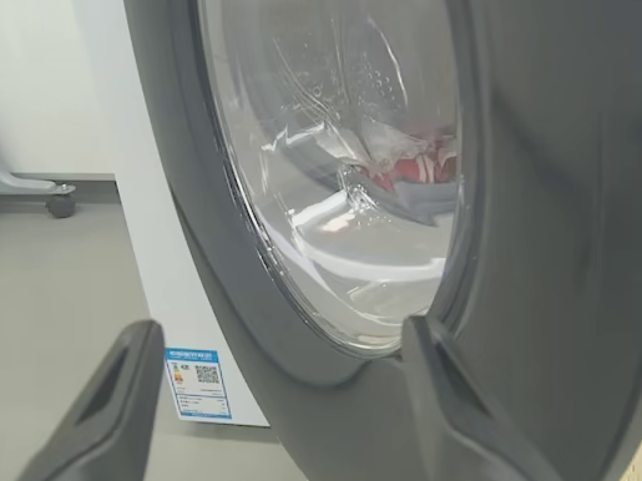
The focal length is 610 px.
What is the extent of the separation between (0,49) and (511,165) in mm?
1281

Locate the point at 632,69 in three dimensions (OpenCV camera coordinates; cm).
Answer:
(5.7, -3.2, 11.8)

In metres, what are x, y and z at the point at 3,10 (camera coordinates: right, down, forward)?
(-0.606, -0.440, 1.134)

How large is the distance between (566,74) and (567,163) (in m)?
0.021

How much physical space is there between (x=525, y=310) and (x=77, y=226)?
1223 mm

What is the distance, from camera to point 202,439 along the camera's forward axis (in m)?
0.713

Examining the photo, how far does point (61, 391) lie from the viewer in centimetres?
80.0

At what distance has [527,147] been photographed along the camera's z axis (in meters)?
0.143

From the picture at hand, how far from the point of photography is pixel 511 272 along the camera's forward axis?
0.163m

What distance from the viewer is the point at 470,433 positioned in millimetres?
82

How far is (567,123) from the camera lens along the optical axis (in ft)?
0.433

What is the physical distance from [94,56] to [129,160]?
3.64 inches

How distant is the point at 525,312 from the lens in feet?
0.532

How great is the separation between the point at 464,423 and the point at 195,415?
66.1 centimetres

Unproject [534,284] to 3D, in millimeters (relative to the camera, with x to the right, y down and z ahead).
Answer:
(53, 11, 157)

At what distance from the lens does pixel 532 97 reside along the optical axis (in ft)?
0.441

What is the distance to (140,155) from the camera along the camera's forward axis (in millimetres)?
538
